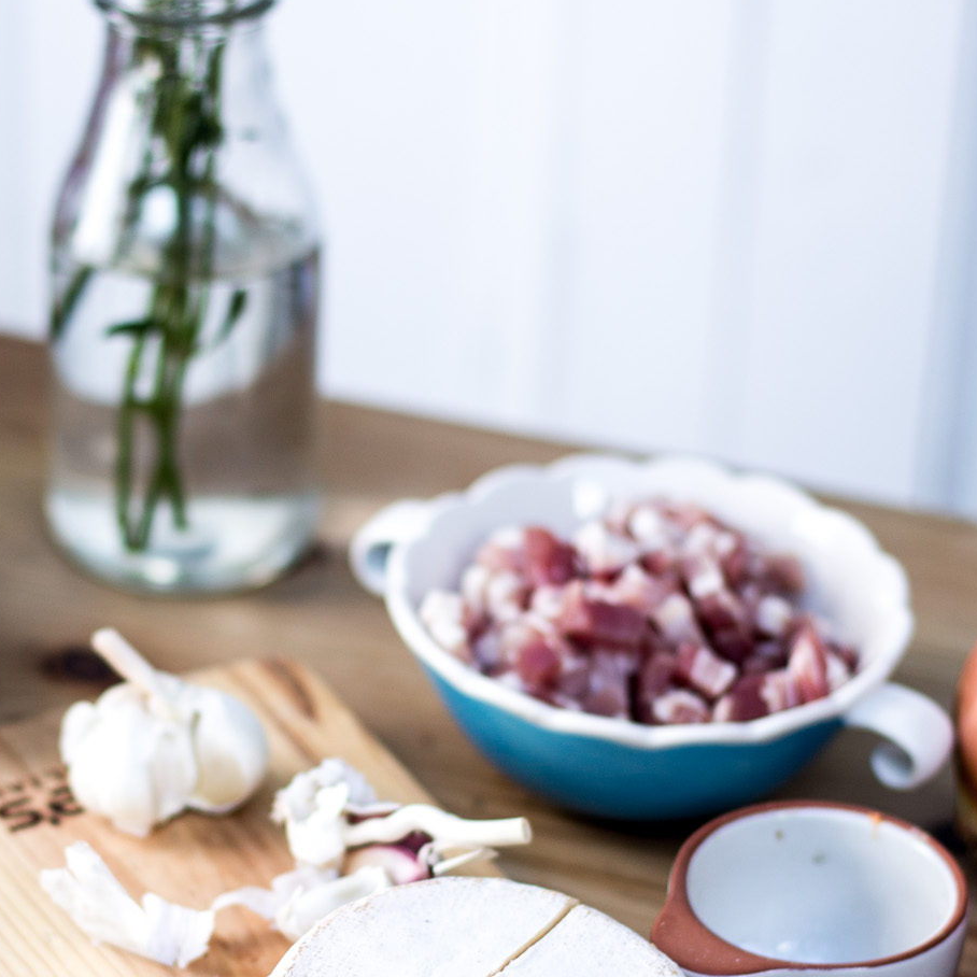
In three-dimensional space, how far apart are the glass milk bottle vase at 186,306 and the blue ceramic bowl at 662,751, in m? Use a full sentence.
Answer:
The glass milk bottle vase at 186,306 and the blue ceramic bowl at 662,751 sit about 0.198 m from each other.
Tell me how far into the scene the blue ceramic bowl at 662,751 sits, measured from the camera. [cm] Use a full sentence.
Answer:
The depth of the blue ceramic bowl at 662,751 is 88.2 cm.
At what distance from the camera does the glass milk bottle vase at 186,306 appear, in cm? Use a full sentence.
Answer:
Looking through the camera, the glass milk bottle vase at 186,306 is about 97.4 cm away.
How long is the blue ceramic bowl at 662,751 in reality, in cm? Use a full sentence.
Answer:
Taking its longest dimension, the blue ceramic bowl at 662,751 measures about 16.1 cm.
